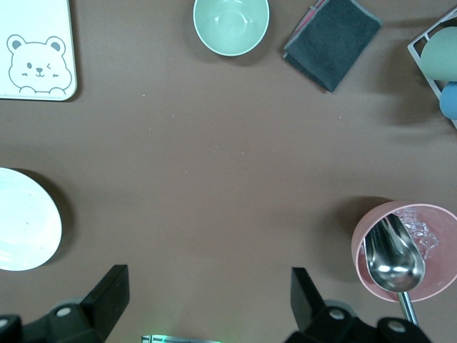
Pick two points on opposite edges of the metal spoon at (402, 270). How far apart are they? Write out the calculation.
Real size: about 9.5 cm
Opposite edges: (378, 284), (423, 258)
Size in the image = sqrt((423 - 378)^2 + (284 - 258)^2) = 52 px
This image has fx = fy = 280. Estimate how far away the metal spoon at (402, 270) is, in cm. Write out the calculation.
Distance = focal length * real size / size in the image = 280 * 9.5 / 52 = 51.2 cm
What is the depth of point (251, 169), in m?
0.555
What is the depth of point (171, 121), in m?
0.532
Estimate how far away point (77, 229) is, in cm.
59.2
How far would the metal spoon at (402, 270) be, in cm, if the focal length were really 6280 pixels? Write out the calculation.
Distance = focal length * real size / size in the image = 6280 * 9.5 / 52 = 1147.3 cm
